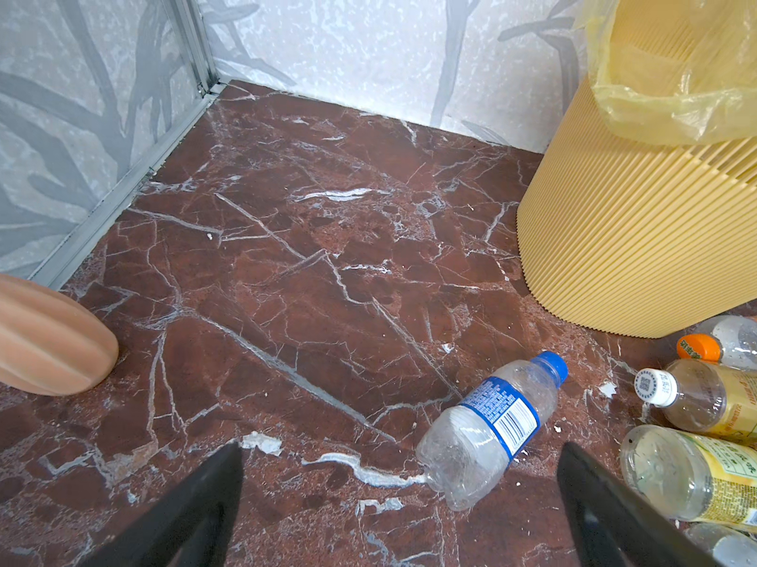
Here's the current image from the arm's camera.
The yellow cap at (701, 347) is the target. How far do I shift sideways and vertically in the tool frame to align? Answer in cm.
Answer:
right by 31.1, down by 11.2
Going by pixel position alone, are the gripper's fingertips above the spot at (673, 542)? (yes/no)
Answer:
Yes.
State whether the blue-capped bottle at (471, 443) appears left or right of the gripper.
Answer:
right
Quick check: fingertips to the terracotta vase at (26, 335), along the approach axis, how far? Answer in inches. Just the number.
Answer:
4.0
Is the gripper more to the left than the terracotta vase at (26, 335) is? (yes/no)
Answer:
No.
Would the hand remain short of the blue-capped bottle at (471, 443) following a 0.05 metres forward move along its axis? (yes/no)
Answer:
Yes.
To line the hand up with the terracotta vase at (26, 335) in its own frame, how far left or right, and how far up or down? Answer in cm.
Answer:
left by 22.6, down by 2.7
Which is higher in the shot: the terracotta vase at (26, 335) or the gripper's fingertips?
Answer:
The terracotta vase at (26, 335).
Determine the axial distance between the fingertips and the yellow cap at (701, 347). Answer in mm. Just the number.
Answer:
196
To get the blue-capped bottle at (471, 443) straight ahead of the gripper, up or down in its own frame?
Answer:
down
